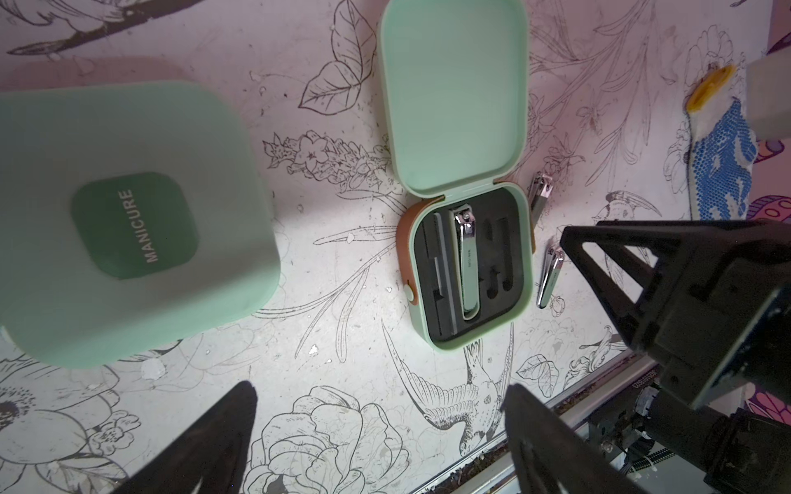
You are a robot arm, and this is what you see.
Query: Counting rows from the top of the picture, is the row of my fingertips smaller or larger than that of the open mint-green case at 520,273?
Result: Larger
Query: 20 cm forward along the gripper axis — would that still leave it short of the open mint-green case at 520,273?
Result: No
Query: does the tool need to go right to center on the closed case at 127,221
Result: No
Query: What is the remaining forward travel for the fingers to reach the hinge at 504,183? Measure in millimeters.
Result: 140 mm
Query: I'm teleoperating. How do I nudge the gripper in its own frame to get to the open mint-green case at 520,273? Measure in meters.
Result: 0.115 m right, 0.038 m down, 0.133 m forward
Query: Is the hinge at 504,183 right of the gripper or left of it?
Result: Right
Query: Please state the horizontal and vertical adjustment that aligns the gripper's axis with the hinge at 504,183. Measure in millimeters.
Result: 91 mm right, 32 mm up
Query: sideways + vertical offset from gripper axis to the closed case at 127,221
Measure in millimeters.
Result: 109 mm left, 42 mm up
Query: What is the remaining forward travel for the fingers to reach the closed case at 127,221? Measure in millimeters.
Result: 48 mm
